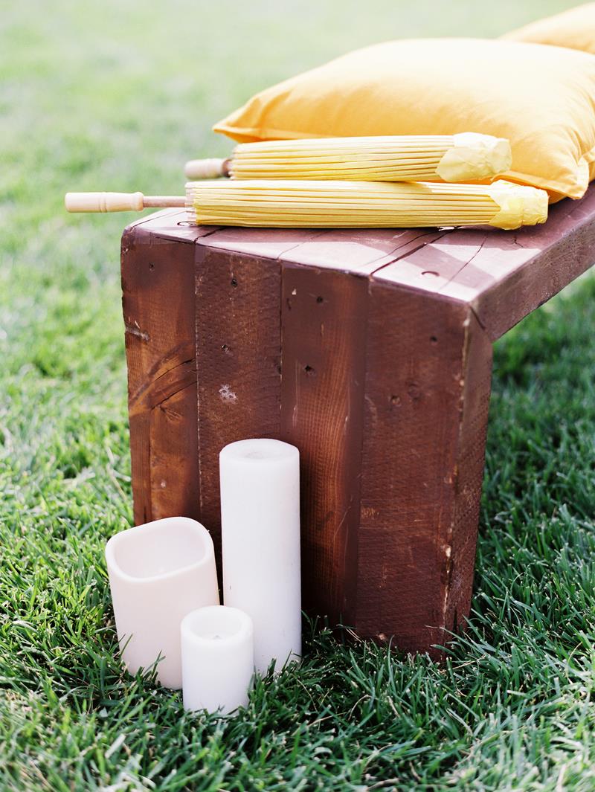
**Question:** What's the real length of the wooden plank at 419,465, longest dimension, in meters? A rough figure will do.
**Answer:** 0.4 m

**Question:** What's larger, the white pillar candle at 264,544 or the yellow fabric wrap on parasol at 364,204?
**Answer:** the yellow fabric wrap on parasol

